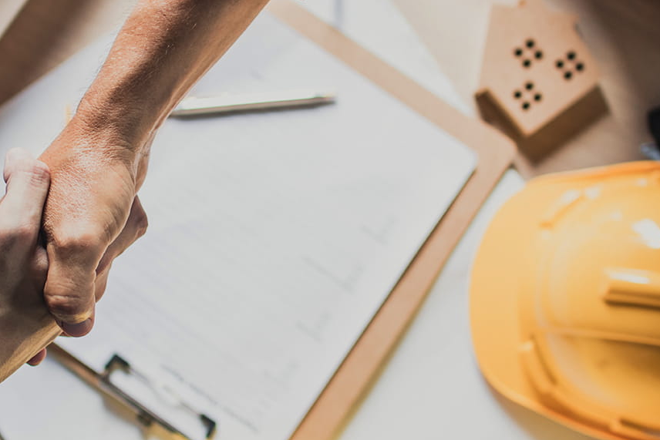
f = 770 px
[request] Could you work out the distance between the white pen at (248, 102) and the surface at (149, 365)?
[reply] About 198 mm.
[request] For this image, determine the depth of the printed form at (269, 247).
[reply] About 541 mm.
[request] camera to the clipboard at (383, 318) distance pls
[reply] About 543 mm.
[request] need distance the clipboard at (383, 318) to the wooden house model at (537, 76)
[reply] About 212 mm.
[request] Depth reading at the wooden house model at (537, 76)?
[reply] About 563 mm.
